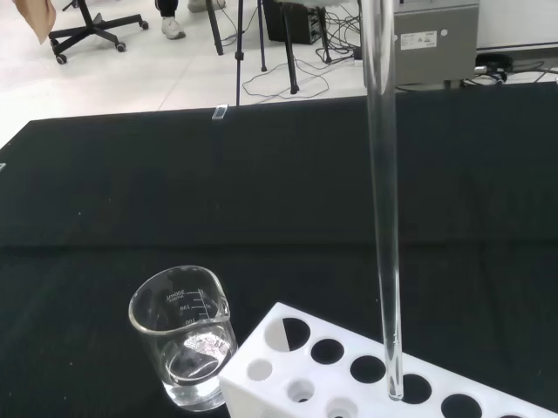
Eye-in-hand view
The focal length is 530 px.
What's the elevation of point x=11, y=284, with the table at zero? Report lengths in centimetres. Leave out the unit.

0.0

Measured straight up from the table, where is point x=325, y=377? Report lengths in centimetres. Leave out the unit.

8.9

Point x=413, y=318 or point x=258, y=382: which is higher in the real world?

point x=258, y=382

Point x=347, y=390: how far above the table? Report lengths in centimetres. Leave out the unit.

8.9

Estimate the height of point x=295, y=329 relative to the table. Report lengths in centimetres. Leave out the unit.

7.6

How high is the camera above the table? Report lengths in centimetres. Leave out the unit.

37.2

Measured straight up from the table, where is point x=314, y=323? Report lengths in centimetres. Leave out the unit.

8.9

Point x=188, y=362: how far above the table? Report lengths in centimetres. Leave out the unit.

5.2

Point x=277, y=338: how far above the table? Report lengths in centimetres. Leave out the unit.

7.5

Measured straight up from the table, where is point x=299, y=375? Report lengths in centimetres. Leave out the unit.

8.9

